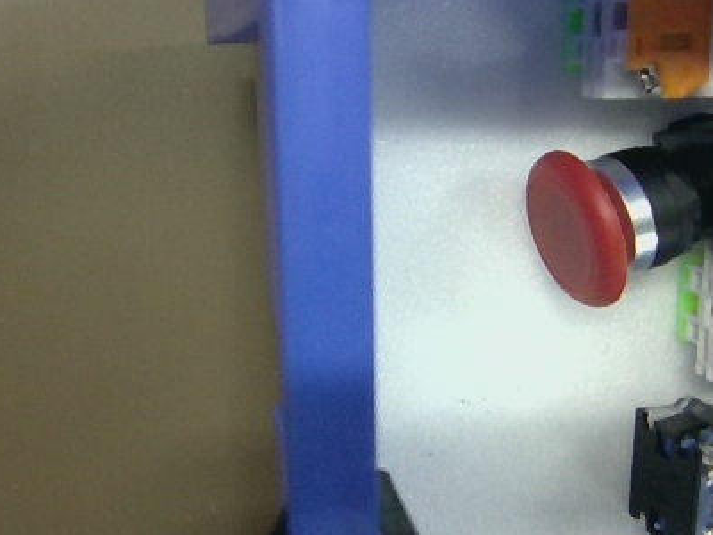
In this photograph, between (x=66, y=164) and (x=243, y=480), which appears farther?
(x=243, y=480)

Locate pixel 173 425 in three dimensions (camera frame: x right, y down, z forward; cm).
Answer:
(-6.5, 5.6, 29.1)

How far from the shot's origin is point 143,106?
265 millimetres

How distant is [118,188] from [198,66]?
0.160 feet

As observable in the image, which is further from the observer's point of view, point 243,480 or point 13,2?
point 243,480

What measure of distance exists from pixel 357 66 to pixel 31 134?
20.2 cm

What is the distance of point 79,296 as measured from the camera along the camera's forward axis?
0.908 ft

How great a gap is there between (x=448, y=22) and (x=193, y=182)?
0.319ft

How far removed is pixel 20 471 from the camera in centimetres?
28.9

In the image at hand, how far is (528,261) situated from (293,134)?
0.19 metres

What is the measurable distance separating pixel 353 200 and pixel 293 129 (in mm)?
11

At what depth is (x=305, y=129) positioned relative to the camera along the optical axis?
0.09 m

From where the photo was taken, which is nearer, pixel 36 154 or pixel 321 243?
pixel 321 243

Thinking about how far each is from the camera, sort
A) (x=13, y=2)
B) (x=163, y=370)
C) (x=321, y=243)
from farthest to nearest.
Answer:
(x=163, y=370) → (x=13, y=2) → (x=321, y=243)

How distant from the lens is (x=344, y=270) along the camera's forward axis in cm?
9.7

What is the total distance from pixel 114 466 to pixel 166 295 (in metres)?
0.07

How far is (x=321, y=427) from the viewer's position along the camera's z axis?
10.1 cm

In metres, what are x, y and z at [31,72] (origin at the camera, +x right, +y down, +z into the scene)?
(-0.106, -0.064, 0.258)

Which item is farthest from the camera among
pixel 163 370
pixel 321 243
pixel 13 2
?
pixel 163 370

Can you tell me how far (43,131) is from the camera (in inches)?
10.33

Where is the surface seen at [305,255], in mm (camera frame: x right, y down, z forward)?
(-6, -1, 96)

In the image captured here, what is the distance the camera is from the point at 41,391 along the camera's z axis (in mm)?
283

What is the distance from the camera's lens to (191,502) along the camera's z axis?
0.980ft
